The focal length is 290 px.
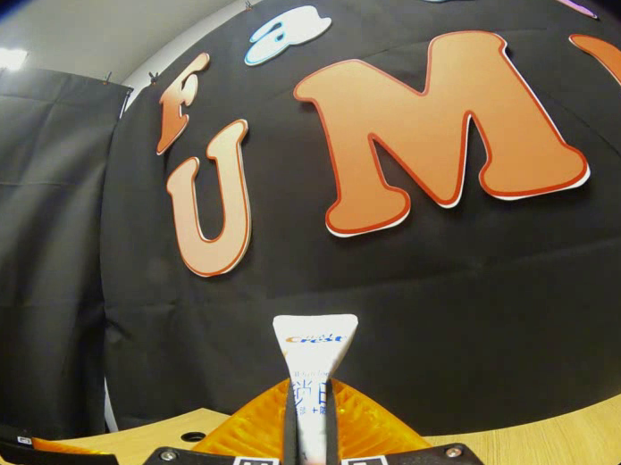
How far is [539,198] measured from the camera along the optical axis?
0.250 meters

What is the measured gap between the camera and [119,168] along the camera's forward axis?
749 mm

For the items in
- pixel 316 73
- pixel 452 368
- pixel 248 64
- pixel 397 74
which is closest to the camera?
pixel 452 368

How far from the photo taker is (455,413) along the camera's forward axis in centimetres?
28.3

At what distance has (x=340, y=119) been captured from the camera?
0.390m

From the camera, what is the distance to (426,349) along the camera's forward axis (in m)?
0.318

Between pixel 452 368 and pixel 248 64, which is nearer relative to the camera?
pixel 452 368

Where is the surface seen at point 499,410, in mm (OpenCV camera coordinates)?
(259, 263, 251)

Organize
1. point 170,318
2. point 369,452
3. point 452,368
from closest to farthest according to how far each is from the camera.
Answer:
1. point 369,452
2. point 452,368
3. point 170,318

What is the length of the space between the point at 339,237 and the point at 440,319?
18.1cm

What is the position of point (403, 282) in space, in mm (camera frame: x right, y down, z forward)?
(116, 69, 340)

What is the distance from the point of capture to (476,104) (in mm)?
286

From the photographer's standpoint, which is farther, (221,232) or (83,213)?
(83,213)

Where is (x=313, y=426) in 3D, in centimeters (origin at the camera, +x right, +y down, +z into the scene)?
(0.1, 8.6, 8.9)

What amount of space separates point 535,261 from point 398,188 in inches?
7.83

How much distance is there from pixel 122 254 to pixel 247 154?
49.1cm

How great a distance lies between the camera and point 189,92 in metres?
0.666

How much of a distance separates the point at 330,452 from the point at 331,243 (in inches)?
13.25

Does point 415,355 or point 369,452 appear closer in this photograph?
point 369,452

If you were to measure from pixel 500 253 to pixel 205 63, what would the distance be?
864 mm

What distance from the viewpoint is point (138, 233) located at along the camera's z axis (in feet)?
2.219

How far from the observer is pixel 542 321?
241 millimetres

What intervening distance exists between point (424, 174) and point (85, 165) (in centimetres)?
95.4
